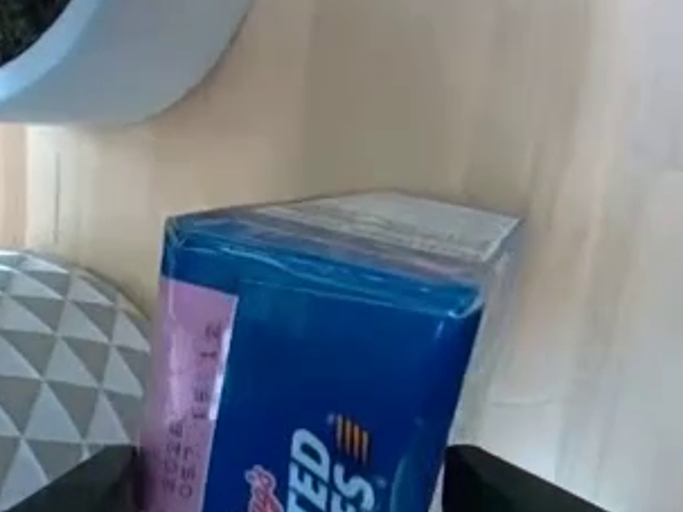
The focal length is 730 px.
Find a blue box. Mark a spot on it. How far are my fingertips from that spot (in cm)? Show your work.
Where the fingertips would meet: at (302, 481), depth ~ 11.0 cm
Blue box: at (323, 292), depth ~ 8.6 cm
Forward = object depth - fingertip depth = 8.6 - 11.0 = -2.4 cm
Right of the fingertips ~ 0.0 cm
Down from the fingertips ~ -2.6 cm
Total distance = sqrt(forward**2 + right**2 + down**2) = sqrt((-2.4)**2 + 0.0**2 + (-2.6)**2) = 3.5 cm
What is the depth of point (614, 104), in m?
0.173
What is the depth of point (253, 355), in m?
0.091
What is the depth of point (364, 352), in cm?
8.5
